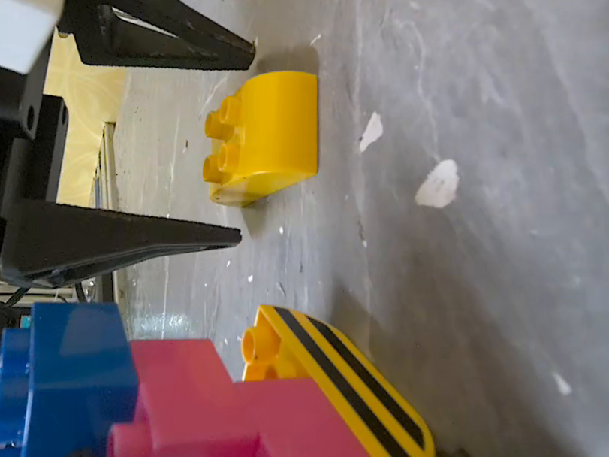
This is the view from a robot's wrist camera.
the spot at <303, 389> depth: 9.6 centimeters
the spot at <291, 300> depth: 14.5 centimeters
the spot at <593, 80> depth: 7.3 centimeters
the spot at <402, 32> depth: 10.9 centimeters
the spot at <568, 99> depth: 7.6 centimeters
